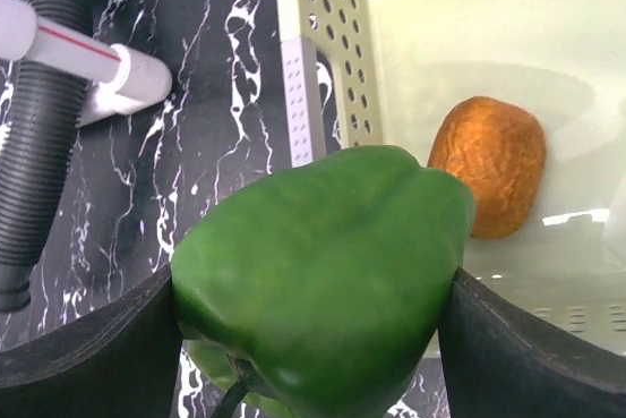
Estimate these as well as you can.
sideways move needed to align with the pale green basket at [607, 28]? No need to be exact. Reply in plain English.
The left/right displacement of the pale green basket at [607, 28] relative to the tool tip is 14 cm right.
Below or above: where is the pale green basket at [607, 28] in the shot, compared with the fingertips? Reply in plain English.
The pale green basket at [607, 28] appears above the fingertips in the shot.
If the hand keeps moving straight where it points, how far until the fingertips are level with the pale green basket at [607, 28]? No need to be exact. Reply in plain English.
The approach depth from the fingertips to the pale green basket at [607, 28] is about 13 cm.
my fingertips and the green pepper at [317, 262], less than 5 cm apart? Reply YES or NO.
YES
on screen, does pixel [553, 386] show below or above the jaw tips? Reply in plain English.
In the picture, pixel [553, 386] is below the jaw tips.
